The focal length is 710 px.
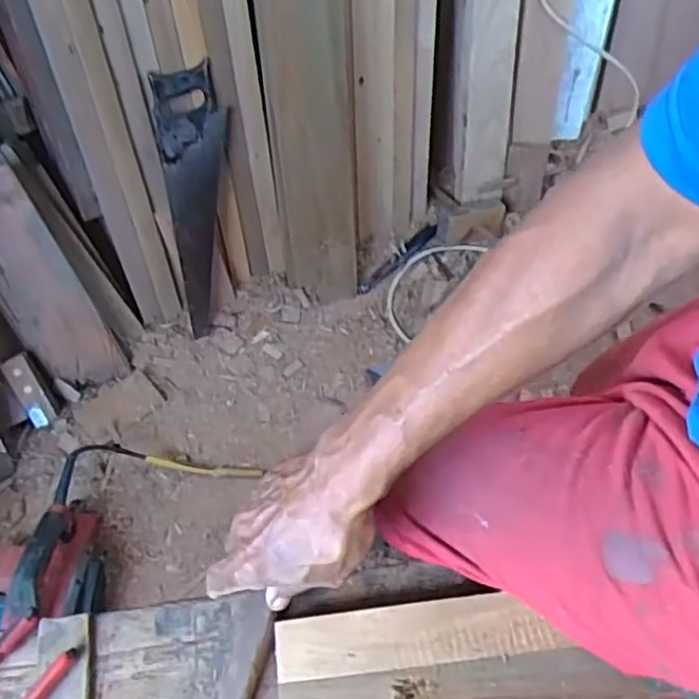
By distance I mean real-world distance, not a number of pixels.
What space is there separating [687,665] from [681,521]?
8.5 centimetres

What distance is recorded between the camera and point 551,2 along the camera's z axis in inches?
51.19

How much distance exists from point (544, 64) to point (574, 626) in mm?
1257

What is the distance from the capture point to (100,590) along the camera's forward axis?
40.74 inches

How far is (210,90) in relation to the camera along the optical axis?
1.043 metres

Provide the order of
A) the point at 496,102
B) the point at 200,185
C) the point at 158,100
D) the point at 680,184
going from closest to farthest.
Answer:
the point at 680,184
the point at 158,100
the point at 200,185
the point at 496,102

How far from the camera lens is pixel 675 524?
413mm

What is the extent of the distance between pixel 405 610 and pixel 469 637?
0.045 metres

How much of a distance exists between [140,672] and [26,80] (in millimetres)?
933

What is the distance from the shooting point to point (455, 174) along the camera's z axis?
1.497 m

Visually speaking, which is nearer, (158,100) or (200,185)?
(158,100)

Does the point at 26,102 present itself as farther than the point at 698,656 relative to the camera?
Yes

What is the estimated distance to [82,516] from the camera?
41.22 inches

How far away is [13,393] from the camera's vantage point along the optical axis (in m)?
1.112

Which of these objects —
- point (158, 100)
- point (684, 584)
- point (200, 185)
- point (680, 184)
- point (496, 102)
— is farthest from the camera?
point (496, 102)

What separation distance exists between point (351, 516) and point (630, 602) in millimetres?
170

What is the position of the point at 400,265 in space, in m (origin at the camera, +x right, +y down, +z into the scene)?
(0.098, -0.160, 1.350)

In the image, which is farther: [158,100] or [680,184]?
[158,100]

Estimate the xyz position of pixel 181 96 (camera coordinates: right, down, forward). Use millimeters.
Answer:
(-245, -368, 1029)

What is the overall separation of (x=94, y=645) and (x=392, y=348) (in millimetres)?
848

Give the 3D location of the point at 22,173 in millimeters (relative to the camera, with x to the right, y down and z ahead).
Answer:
(-497, -267, 1074)

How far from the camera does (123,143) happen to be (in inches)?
40.93

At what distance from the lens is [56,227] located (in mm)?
1131
